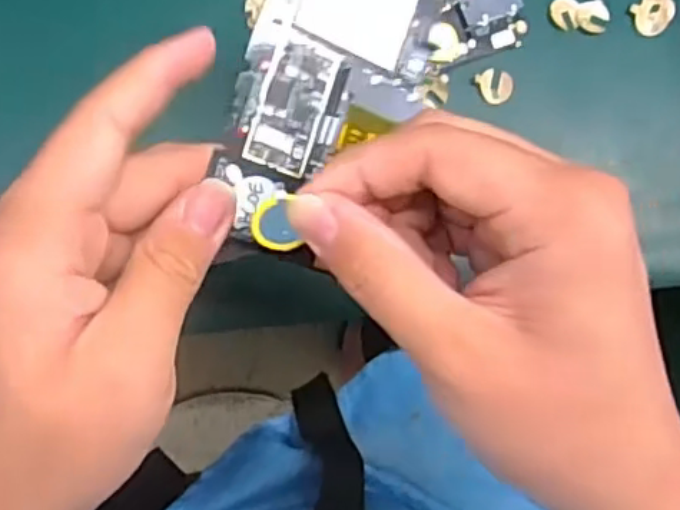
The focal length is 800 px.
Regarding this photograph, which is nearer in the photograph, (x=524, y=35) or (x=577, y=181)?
(x=577, y=181)

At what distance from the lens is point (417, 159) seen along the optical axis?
0.755ft

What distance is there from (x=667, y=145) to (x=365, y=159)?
9.82 inches

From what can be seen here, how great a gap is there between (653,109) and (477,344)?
0.26 meters

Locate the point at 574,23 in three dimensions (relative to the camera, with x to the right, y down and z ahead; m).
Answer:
(0.122, -0.120, 0.417)

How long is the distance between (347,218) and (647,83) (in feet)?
0.85

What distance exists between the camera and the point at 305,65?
0.27 metres

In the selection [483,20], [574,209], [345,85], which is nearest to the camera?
[574,209]

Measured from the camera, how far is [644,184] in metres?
0.42

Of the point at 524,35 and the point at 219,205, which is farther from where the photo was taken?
the point at 524,35

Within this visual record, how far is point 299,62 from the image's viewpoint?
270 mm

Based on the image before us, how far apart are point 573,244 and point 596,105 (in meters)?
0.23

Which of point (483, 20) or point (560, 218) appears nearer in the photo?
point (560, 218)

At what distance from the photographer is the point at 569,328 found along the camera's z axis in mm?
215

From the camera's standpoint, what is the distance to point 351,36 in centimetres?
27.7

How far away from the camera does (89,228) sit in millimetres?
229

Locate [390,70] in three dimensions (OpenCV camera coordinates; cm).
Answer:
(1.8, -6.6, 28.4)

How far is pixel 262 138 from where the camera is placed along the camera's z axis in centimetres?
26.5

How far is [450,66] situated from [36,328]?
260mm

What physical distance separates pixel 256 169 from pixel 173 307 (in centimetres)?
5.6

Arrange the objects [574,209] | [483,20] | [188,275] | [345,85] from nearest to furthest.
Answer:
[574,209]
[188,275]
[345,85]
[483,20]

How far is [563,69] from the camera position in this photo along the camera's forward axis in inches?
16.29

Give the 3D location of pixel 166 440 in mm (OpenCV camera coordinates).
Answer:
(-237, 253, 1081)
